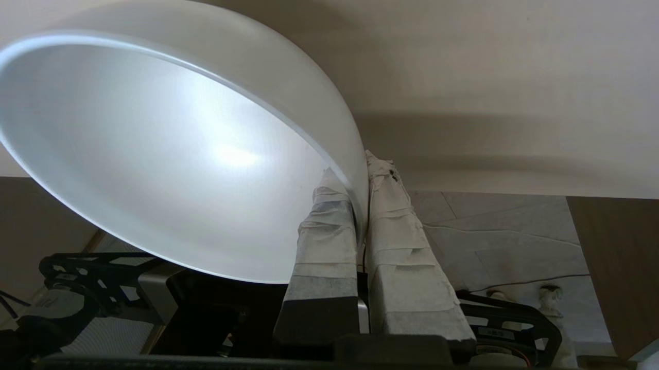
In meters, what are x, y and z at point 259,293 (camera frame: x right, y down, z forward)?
(-0.102, 0.151, 0.467)

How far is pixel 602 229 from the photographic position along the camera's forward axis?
0.465 metres

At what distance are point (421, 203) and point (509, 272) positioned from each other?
35.65 inches

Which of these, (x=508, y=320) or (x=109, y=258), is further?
(x=109, y=258)

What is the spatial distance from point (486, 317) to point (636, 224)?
0.204 meters

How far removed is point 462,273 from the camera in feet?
7.055

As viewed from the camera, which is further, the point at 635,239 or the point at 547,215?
the point at 547,215

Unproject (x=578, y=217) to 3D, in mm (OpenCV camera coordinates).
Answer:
(412, 51, 549)

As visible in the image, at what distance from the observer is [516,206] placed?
5.306 ft

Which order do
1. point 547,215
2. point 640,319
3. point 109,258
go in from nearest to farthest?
point 640,319
point 109,258
point 547,215

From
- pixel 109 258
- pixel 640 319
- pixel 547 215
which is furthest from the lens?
pixel 547 215

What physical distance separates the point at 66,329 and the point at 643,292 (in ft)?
2.646

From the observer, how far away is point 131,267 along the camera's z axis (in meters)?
0.525

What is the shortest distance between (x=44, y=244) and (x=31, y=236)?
42mm

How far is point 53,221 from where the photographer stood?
1.024m

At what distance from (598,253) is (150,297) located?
697 millimetres

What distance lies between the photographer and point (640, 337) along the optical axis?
38.8 cm

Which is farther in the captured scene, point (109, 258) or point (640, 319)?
point (109, 258)

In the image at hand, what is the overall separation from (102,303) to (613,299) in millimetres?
809

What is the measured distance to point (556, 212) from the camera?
1619 millimetres

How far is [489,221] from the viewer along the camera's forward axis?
1740mm

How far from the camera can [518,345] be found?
40.4 centimetres

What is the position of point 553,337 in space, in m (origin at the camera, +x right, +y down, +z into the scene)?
(0.273, 0.186, 0.405)
